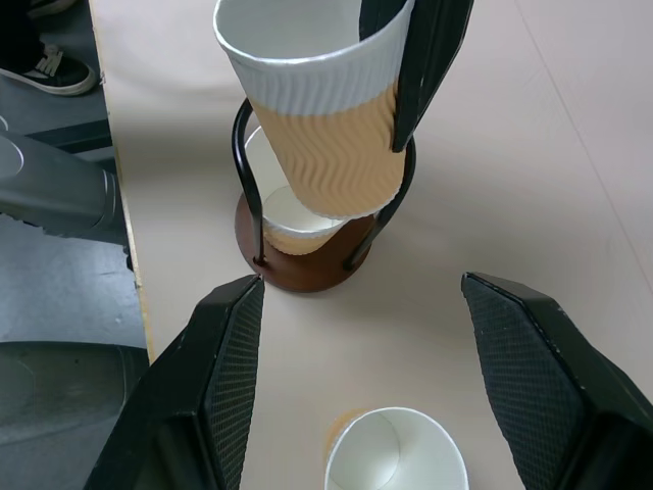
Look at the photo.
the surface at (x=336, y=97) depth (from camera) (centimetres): 12.6
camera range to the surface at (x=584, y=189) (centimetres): 36.3
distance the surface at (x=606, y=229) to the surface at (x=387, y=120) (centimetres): 31.5
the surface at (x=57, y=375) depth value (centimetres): 38.6
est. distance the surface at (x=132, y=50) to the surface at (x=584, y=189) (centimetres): 42.3
